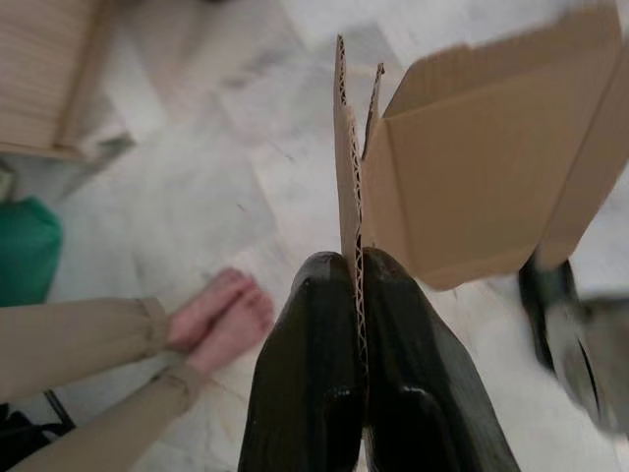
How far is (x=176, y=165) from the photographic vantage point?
86.0 cm

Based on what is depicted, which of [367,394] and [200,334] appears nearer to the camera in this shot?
[367,394]

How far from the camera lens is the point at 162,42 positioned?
84.4 centimetres

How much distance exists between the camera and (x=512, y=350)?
61.3cm

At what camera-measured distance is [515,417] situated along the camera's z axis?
61.3cm

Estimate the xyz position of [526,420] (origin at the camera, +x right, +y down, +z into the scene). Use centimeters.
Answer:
(31.9, 28.7, 60.8)

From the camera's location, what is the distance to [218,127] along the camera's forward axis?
0.822 metres

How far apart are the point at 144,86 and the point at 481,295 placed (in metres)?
0.794

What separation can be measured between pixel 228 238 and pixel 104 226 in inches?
13.09

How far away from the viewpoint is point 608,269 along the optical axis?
0.576 metres

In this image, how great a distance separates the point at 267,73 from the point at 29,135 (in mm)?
521

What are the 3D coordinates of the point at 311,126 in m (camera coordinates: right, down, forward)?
(-0.013, -0.198, 0.740)

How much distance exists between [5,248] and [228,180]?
53.1cm

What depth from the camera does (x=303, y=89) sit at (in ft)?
2.454

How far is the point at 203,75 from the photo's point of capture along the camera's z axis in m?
0.831

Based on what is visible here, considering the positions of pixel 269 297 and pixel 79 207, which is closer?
pixel 269 297

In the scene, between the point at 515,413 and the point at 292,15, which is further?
the point at 292,15
